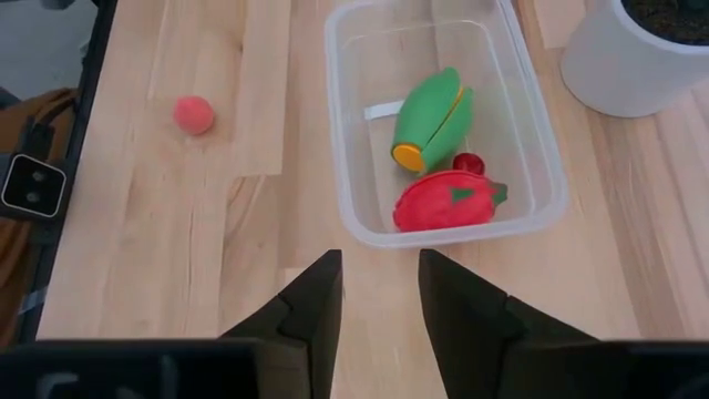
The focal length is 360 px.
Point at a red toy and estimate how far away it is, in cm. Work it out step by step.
Position in the image: (450, 202)
Edge pixels: (396, 205), (497, 193)
Size in pixels = √((497 - 396)² + (205 - 193)²) = 102 px
Real size ≈ 6.7 cm
Distance from the camera = focal length · real size / size in pixels = 360 · 6.7 / 102 = 23.6 cm
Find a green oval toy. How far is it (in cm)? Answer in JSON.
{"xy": [431, 116], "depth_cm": 24.8}
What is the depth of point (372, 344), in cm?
25.3
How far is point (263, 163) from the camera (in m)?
0.305
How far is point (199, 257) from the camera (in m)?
0.285
